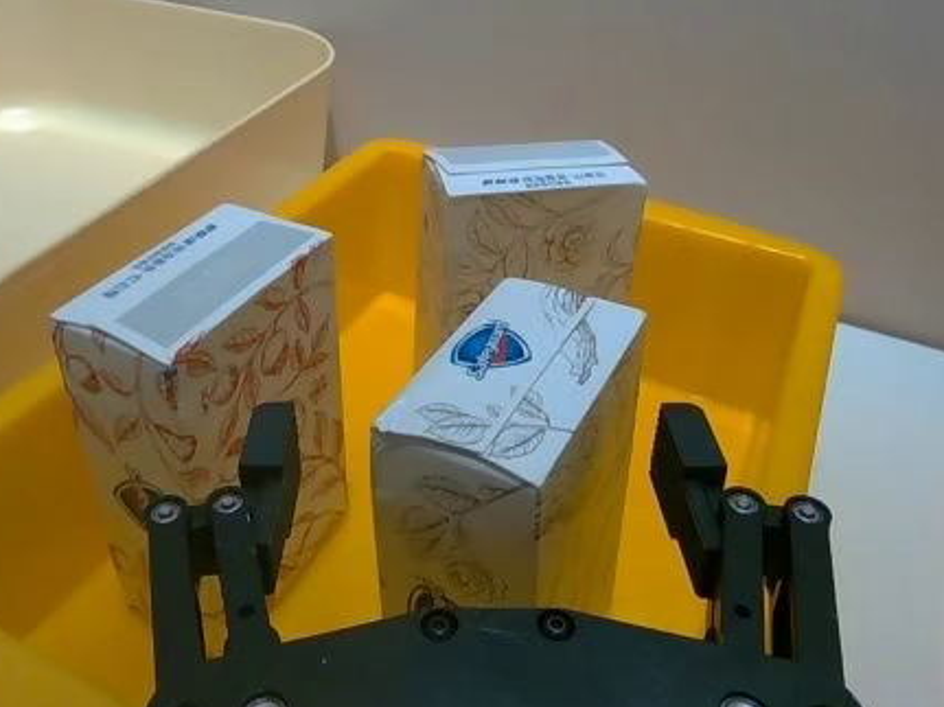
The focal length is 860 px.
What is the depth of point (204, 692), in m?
0.113
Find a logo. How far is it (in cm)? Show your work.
Pixel: (493, 346)
Edges: (452, 362), (520, 337)
Size in pixels = √((520 - 452)² + (362 - 337)²) = 72 px
Actual size ≈ 1.5 cm
Depth = focal length × actual size / size in pixels = 860 × 1.5 / 72 = 17.9 cm
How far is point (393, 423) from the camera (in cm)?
15.8
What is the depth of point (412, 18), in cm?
40.8
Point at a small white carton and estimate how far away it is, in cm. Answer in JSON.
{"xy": [502, 447], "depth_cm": 15.2}
